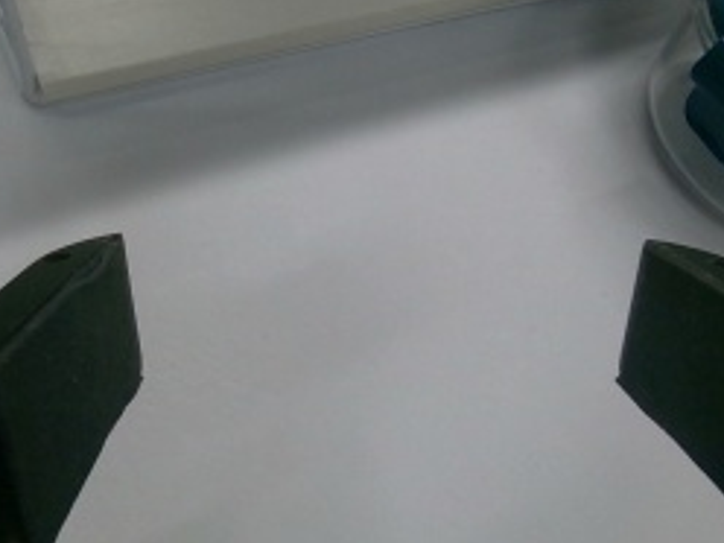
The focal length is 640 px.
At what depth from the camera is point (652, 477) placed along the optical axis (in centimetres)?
22.5

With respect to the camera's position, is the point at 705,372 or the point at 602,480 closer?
the point at 705,372

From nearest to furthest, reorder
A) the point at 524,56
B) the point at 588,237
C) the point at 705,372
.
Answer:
the point at 705,372 → the point at 588,237 → the point at 524,56

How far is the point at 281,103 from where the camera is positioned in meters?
0.259

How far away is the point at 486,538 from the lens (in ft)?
0.652

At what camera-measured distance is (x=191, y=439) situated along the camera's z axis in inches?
7.42

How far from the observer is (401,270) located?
23.7cm

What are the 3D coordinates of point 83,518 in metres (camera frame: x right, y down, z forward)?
(-0.078, 0.069, 0.171)

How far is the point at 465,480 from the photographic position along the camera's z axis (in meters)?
0.206

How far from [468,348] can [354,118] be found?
0.107 meters

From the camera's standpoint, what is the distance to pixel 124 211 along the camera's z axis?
0.715 ft

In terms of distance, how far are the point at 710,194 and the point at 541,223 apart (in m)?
0.088

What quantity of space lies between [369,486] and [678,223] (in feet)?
0.622

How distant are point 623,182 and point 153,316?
8.39 inches

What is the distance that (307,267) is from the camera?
227 millimetres

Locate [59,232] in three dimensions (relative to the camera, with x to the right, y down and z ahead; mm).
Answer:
(-101, -13, 208)

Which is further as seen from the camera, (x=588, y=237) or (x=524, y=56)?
(x=524, y=56)

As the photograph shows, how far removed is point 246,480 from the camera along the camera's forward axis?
188 millimetres

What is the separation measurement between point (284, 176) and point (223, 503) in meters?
0.121

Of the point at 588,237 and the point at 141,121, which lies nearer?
the point at 141,121

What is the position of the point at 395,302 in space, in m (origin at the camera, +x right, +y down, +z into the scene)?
(0.012, 0.011, 0.230)

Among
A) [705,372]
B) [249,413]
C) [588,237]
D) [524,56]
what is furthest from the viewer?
[524,56]

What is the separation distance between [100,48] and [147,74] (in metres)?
0.018
